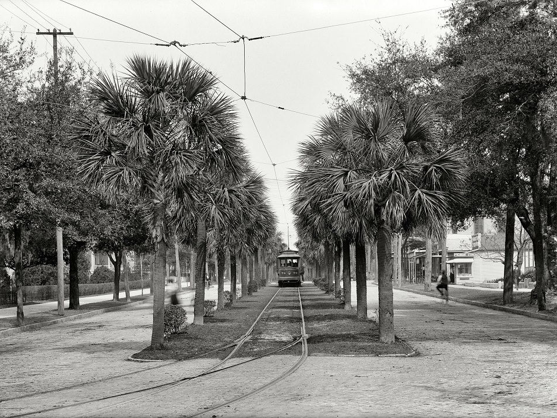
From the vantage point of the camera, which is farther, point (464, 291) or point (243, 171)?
point (464, 291)

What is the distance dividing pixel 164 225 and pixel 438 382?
7944mm

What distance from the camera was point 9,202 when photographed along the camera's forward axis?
2317 centimetres

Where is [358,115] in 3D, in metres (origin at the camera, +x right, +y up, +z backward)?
(2.07, 2.42, -17.80)

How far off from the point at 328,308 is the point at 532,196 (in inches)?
423

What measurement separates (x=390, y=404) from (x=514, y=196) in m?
22.3

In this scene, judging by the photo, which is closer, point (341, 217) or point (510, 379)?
point (510, 379)

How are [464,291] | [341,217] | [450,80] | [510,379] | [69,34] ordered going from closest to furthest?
[510,379], [341,217], [450,80], [69,34], [464,291]

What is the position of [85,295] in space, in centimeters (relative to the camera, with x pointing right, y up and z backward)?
(-1519, -680, -5441)

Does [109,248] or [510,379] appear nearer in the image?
[510,379]

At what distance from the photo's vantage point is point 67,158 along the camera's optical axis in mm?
23953

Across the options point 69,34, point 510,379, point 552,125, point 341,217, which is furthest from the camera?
point 69,34

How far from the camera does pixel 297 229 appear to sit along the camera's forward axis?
120 feet

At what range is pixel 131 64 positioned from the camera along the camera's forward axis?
16594mm

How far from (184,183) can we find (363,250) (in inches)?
388

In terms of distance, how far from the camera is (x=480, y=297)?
41.4 meters

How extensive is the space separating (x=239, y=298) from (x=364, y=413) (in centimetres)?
3768

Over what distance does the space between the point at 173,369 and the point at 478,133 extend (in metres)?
16.8

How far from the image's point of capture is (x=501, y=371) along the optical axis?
13.1 meters

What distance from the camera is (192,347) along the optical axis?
1747cm

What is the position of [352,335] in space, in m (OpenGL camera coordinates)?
(2.12, -3.61, -19.70)

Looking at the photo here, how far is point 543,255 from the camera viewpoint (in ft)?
100.0

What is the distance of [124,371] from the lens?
1398cm
